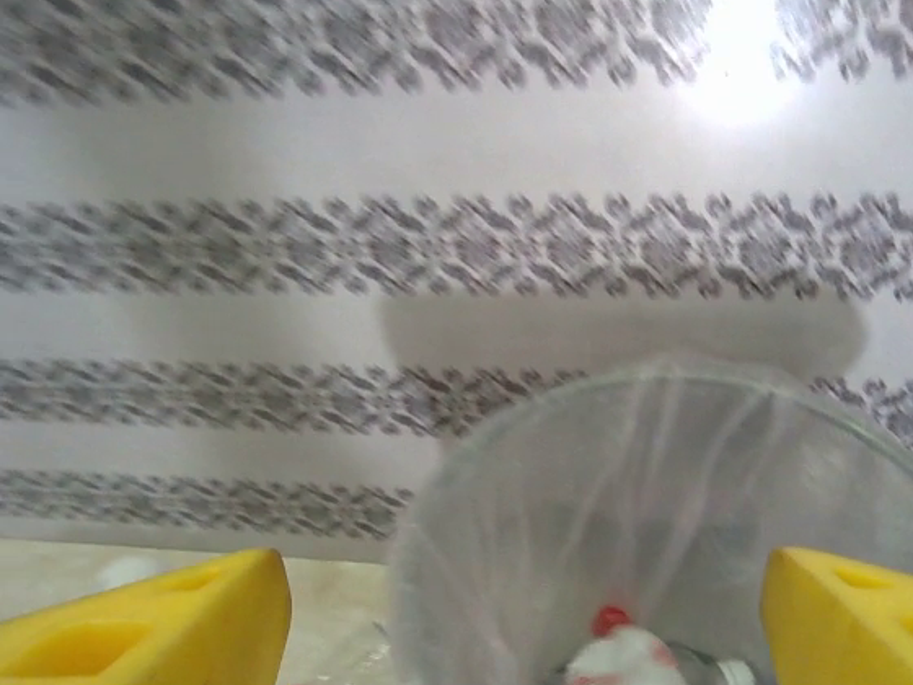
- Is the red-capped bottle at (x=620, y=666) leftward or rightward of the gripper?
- Right
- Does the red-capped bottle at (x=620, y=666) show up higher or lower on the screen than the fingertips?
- Lower
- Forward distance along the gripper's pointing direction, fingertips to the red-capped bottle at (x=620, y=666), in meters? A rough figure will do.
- 0.21 m
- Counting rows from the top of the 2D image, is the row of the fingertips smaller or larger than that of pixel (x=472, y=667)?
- Smaller
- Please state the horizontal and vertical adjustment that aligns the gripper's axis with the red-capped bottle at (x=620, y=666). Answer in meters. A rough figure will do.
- 0.06 m right; 0.30 m down
